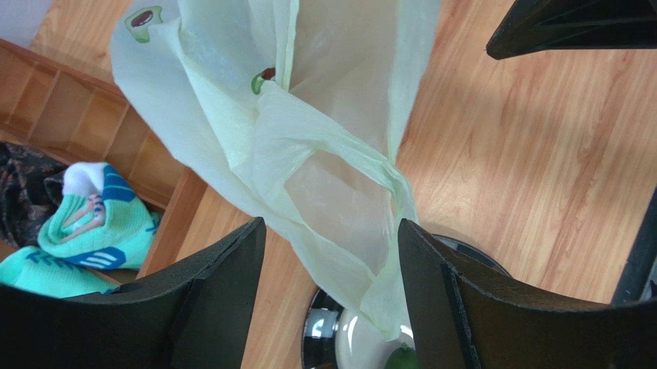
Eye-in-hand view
Question for the scene: gripper goes 100mm ahead in its facing direction — is the wooden compartment box @ (69, 116) still beyond it? Answer: Yes.
from the fingertips, is the teal-and-white sock @ (108, 247) under 490mm away Answer: Yes.
Give the lateral move that would center the gripper on the wooden compartment box @ (69, 116). [millimetres] No need to be exact. Tell me briefly. Answer: From here, 295mm to the left.
